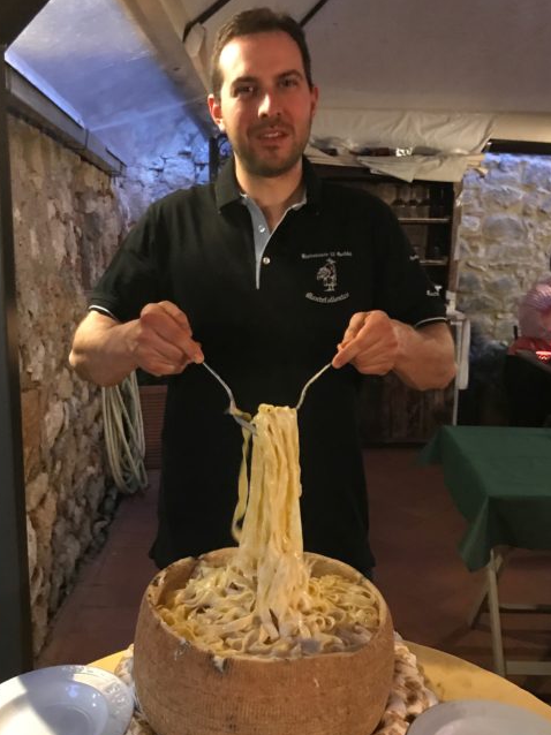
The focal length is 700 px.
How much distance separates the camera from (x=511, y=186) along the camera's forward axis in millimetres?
5395

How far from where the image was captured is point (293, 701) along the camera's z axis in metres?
0.78

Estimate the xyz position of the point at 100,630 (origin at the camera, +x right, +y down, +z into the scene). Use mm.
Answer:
(-657, 991, 2622)

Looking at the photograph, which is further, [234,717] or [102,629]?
[102,629]

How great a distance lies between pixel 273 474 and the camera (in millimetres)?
1036

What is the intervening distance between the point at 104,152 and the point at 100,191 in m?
0.26

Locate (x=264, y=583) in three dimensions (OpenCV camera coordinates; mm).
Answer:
(-15, 292, 940)

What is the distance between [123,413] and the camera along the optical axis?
3.97 m

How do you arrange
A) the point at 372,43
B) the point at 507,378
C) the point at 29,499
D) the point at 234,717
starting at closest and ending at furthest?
the point at 234,717
the point at 29,499
the point at 372,43
the point at 507,378

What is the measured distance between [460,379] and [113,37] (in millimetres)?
3150

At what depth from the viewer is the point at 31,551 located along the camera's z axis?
2.45 meters

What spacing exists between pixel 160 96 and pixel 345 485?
2.87 metres

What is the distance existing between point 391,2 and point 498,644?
8.86ft

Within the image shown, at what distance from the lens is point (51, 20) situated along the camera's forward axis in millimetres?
2315

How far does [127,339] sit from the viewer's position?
4.13 feet

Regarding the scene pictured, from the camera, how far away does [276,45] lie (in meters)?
1.41

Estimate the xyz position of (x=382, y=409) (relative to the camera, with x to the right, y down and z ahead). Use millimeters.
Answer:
(762, 302, 5010)

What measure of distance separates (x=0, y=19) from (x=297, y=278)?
693mm

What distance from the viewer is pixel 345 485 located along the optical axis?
60.2 inches

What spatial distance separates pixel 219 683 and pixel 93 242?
10.4ft

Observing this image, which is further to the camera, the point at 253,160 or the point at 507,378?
the point at 507,378

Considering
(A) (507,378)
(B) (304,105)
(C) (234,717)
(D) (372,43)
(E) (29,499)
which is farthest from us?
(A) (507,378)

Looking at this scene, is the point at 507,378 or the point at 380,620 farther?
the point at 507,378
